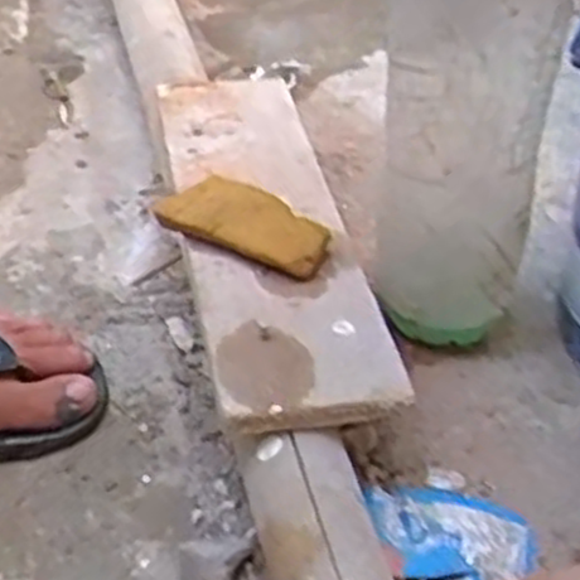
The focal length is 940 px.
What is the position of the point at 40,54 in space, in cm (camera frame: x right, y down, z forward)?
(-24.2, -22.9, 93.0)

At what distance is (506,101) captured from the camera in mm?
519

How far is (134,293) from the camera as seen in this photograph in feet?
2.14

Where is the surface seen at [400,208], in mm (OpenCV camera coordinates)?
(65, -48, 551)

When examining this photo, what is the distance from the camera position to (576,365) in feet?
1.92

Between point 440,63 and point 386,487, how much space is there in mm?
230

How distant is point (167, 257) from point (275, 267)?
5.96 inches

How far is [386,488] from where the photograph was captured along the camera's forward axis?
513mm

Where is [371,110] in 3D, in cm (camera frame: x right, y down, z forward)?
(7.4, -16.2, 85.2)

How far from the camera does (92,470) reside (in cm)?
53.7

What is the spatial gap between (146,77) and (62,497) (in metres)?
0.38

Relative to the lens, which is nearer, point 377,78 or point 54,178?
point 54,178

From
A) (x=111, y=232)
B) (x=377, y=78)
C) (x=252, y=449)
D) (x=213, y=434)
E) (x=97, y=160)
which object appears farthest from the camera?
(x=377, y=78)

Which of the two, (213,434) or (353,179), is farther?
(353,179)

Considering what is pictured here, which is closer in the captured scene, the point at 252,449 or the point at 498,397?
the point at 252,449

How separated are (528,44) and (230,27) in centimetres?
52.2

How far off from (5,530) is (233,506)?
0.12 m

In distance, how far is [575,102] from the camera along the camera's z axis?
80.4 cm

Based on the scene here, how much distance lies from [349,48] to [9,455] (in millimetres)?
553

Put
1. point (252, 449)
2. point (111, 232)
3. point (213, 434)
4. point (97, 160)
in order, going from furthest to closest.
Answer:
point (97, 160) > point (111, 232) > point (213, 434) > point (252, 449)

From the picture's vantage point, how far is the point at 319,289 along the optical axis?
1.780 feet

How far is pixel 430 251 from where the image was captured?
558 millimetres

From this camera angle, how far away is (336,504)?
451 mm
